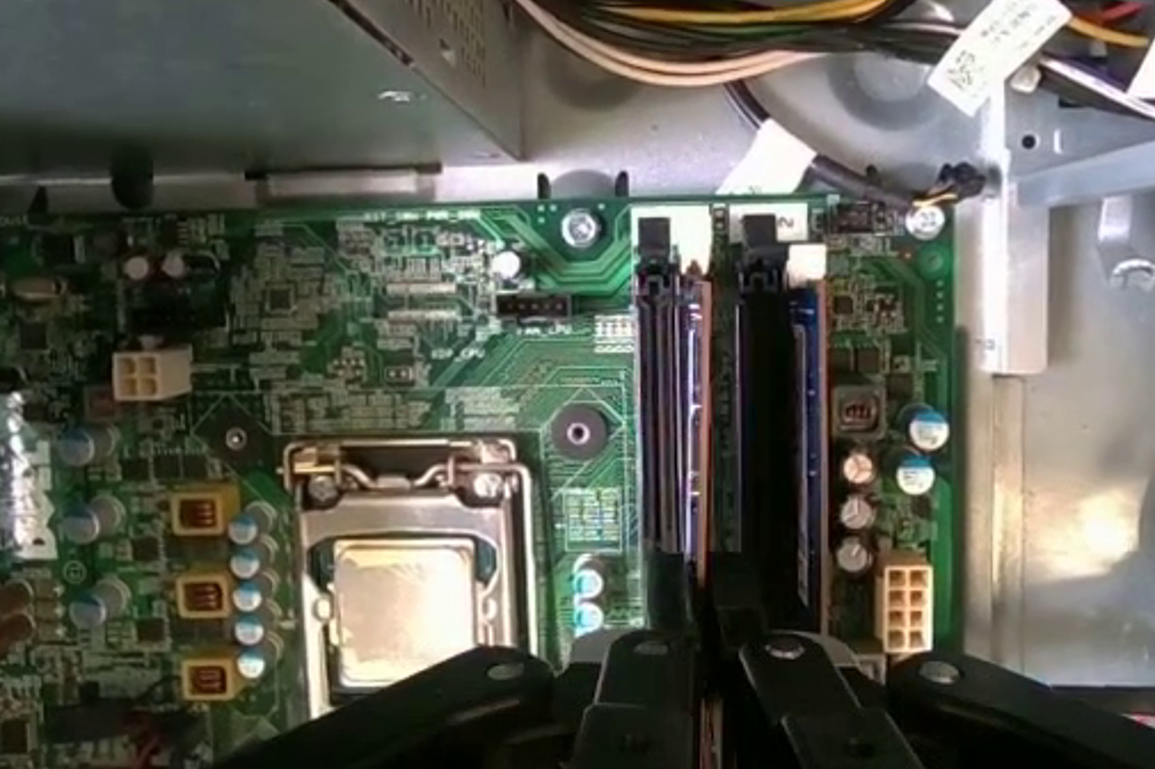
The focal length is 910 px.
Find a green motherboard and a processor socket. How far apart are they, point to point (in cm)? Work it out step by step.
Green motherboard: pixel (184, 429), depth ≈ 19.7 cm
Processor socket: pixel (417, 573), depth ≈ 19.4 cm
Offset across the image ≈ 6.0 cm
Depth offset = 19.7 − 19.4 = 0.3 cm
Total distance = √(offset across the image² + depth offset²) = √(6.0² + 0.3²) = 6.0 cm
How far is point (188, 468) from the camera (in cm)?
19.7
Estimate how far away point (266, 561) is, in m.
0.20
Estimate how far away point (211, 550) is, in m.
0.20
